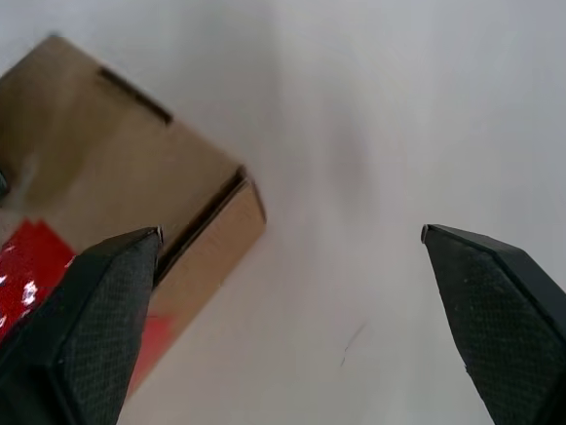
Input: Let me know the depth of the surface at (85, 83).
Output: Its depth is about 126 mm.
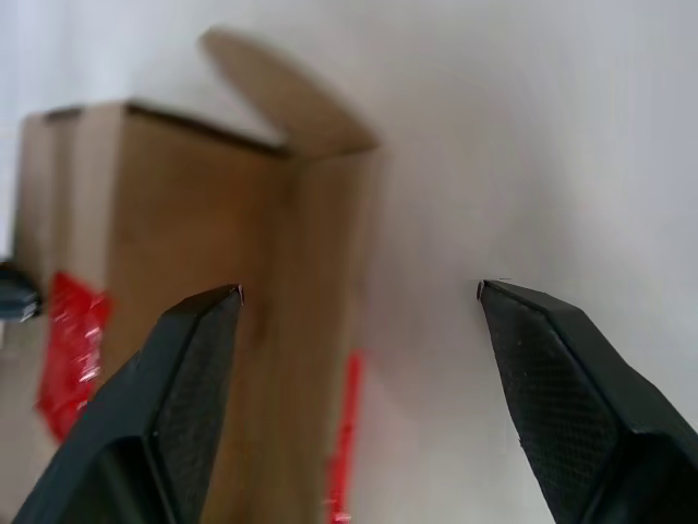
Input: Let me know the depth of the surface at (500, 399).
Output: Its depth is about 90 mm.
